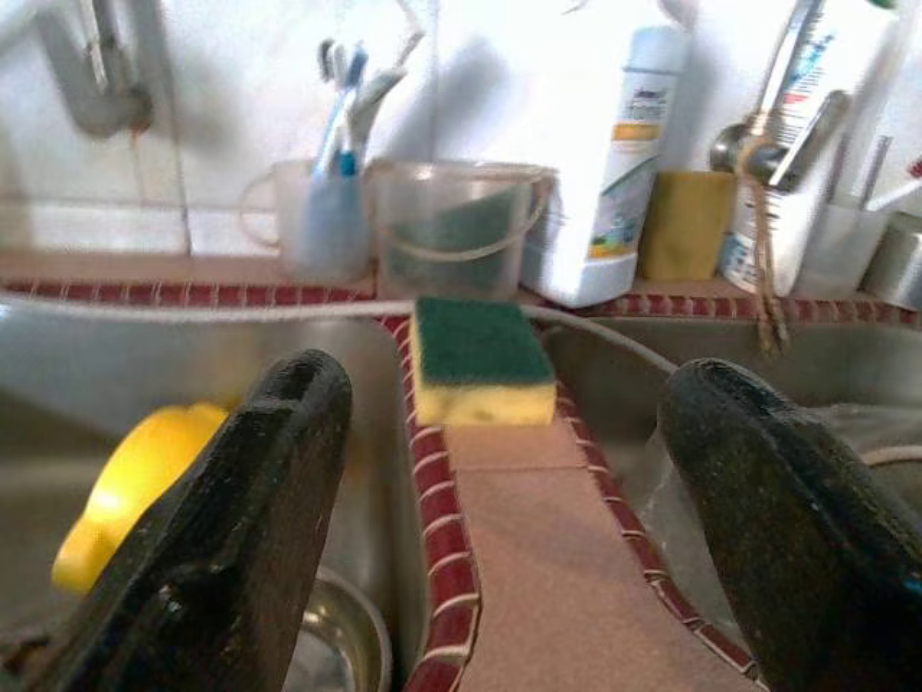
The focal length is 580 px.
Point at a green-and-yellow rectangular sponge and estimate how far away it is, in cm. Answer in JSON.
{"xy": [479, 362], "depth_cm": 28.7}
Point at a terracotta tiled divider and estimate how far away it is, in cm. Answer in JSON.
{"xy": [548, 578], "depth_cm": 20.2}
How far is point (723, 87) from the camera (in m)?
0.449
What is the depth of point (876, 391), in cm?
48.4
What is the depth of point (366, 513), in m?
0.391
